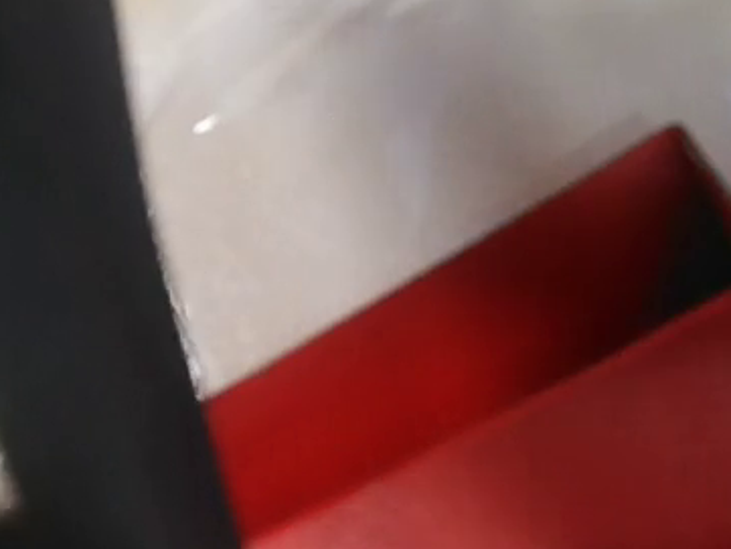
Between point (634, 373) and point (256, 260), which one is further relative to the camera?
point (256, 260)

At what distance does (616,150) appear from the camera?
0.120 meters

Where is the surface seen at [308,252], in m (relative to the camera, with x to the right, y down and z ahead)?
(-0.007, -0.003, 0.133)

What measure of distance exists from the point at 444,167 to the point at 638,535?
0.183 feet

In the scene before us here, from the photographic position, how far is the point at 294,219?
0.134 m

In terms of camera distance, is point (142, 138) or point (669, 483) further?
point (142, 138)

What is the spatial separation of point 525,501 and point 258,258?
57mm

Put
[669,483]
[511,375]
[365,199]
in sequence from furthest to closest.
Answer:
[365,199] → [511,375] → [669,483]

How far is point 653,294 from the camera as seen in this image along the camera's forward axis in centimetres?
10.6

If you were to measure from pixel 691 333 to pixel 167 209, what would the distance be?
0.257 ft

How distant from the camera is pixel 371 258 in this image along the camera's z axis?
12.9 cm

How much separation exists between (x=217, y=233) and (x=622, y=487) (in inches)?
2.74

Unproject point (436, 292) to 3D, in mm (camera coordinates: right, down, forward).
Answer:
(8, 2, 117)

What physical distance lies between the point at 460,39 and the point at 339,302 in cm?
3.7

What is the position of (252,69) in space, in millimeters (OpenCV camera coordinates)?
(-15, -28, 141)

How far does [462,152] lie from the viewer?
12.7 cm

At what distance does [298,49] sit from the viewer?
139 millimetres

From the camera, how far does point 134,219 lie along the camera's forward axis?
4.8cm

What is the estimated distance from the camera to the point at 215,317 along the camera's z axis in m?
0.136

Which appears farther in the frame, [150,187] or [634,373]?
[150,187]

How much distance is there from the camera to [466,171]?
0.127m

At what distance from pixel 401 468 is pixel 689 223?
3.9 cm

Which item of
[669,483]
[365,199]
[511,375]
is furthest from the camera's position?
[365,199]
